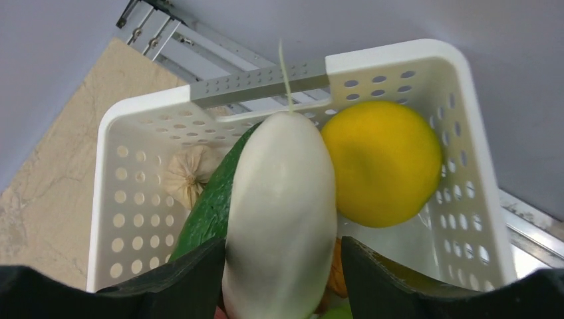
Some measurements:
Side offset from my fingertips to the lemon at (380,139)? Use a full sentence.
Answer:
The side-to-side move that centers the gripper on the lemon at (380,139) is 5.1 cm to the right.
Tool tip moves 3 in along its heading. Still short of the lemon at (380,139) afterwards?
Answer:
no
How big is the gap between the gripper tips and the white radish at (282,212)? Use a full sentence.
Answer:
The gap between the jaw tips and the white radish at (282,212) is about 2.6 cm.
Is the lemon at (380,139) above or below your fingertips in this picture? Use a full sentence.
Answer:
In the picture, the lemon at (380,139) is above the fingertips.
